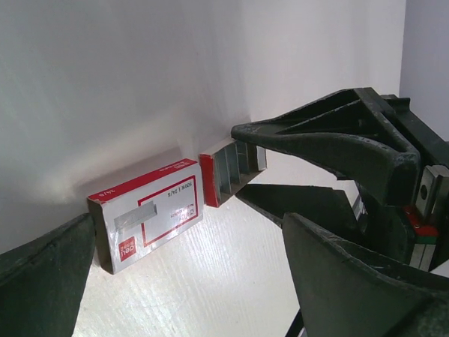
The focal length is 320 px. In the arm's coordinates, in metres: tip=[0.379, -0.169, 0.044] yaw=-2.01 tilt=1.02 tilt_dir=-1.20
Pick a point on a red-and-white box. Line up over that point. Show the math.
Red-and-white box: at (144, 210)
Going straight down, the gripper lands at: (151, 210)
Error right in the image ≈ -0.005 m
Error up in the image ≈ 0.001 m
Image right, in the arm's axes = (cos(yaw), sin(yaw)) = (cos(-2.01), sin(-2.01)) = (-0.425, -0.905)
Image up, in the arm's axes = (-sin(yaw), cos(yaw)) = (0.905, -0.425)
Move = error right * image right + error up * image up = -0.005 * (-0.425, -0.905) + 0.001 * (0.905, -0.425) = (0.003, 0.004) m
New position = tip + move = (0.379, -0.169) + (0.003, 0.004) = (0.382, -0.165) m
Distance to move = sqrt(0.003^2 + 0.004^2) = 0.005 m
Lined up before moving (within 0.02 m)? 0.005 < 0.02, so yes
